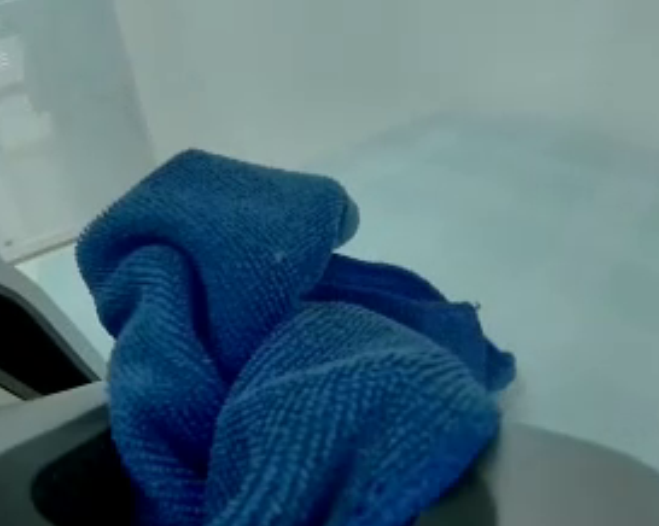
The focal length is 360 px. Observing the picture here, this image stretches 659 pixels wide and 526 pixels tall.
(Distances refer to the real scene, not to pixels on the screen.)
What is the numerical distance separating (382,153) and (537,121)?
0.209 meters

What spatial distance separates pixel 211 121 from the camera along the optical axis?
3.862 feet

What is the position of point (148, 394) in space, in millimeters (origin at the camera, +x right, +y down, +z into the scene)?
(-33, 27, 64)

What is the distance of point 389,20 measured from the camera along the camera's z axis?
1.743 ft

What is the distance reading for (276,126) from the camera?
35.58 inches

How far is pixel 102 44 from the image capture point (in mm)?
1346

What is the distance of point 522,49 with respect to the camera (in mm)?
406

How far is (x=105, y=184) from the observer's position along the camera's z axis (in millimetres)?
1730

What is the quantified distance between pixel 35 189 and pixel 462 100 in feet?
6.629

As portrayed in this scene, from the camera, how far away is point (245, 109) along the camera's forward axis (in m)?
0.981

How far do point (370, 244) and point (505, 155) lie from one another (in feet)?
0.782

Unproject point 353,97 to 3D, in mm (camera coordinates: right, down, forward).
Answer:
(58, -320, 682)

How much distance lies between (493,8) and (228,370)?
1.742ft

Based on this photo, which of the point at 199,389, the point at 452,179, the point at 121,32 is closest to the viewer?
the point at 199,389

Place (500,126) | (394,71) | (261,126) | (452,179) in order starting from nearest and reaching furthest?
(452,179) < (500,126) < (394,71) < (261,126)

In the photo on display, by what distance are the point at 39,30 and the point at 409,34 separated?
1.746 m

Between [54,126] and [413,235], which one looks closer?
[413,235]

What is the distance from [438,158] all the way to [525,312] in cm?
24.8

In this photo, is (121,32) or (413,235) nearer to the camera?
(413,235)

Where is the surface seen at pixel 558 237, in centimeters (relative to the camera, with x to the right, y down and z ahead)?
(18.2, -1.4, 28.4)

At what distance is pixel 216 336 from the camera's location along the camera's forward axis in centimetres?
7.5

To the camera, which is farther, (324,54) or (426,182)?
(324,54)

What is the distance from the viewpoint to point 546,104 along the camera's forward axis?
0.421m
